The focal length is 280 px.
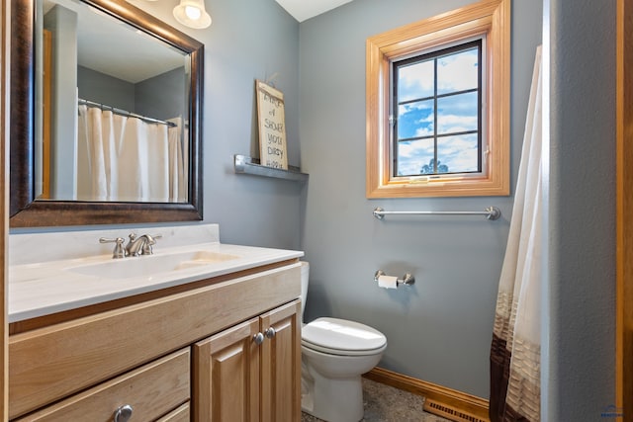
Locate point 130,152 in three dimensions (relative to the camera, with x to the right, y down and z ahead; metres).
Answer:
(-0.77, -0.24, 1.18)

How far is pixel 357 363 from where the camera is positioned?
4.40 feet

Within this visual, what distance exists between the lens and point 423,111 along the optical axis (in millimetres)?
1790

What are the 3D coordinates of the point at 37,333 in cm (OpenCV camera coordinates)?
(-51, 22, 52)

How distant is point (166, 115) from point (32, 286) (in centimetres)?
90

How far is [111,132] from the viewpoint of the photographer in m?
1.12

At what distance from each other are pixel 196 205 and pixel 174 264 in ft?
1.11

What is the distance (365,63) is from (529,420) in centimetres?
199

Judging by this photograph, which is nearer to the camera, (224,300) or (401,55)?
(224,300)

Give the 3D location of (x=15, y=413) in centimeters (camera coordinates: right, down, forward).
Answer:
(-52, 35, 49)

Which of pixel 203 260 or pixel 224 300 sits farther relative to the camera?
pixel 203 260

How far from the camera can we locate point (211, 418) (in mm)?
831

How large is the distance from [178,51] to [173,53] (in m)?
0.03

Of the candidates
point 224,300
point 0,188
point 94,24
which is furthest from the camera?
point 94,24

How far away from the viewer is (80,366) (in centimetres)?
57

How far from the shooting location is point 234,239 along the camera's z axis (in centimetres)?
162

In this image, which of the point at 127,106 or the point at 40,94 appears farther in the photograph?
the point at 127,106

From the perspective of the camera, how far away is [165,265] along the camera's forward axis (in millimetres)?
1140

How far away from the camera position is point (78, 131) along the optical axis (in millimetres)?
1029

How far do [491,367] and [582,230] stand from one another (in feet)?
4.10

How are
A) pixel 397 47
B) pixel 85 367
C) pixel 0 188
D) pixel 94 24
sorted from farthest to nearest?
pixel 397 47 → pixel 94 24 → pixel 85 367 → pixel 0 188

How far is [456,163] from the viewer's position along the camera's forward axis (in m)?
1.69

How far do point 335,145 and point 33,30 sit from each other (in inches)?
58.9
